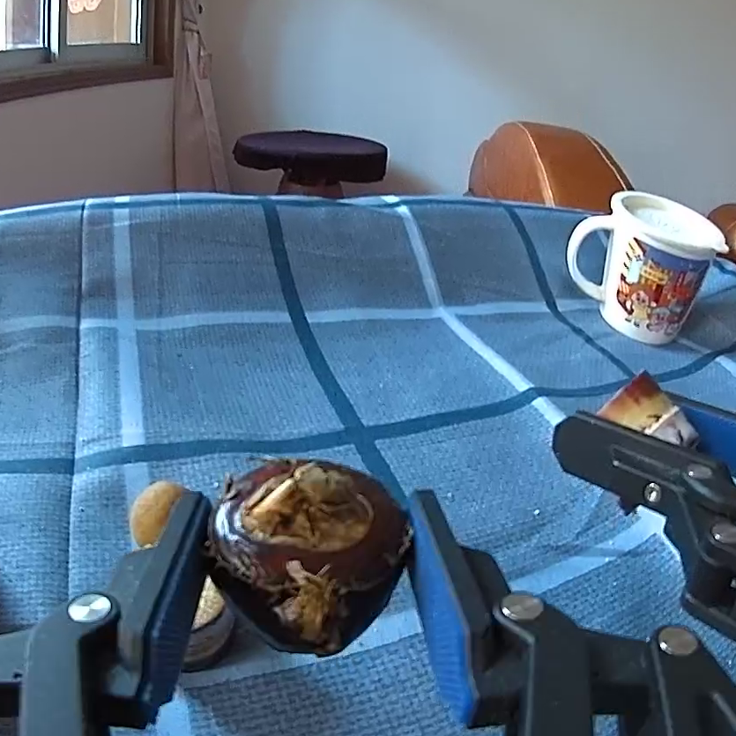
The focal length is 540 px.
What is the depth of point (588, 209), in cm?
110.8
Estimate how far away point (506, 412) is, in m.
0.273
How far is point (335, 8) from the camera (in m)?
2.007
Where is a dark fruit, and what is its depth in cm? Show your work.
Position in the image: (309, 542)
Opposite edges: (213, 520), (393, 587)
Size in pixels = √((393 - 213)² + (587 - 520)²) = 192 px
True size ≈ 3.8 cm
Distance from the camera = focal length · true size / size in pixels = 540 · 3.8 / 192 = 10.7 cm
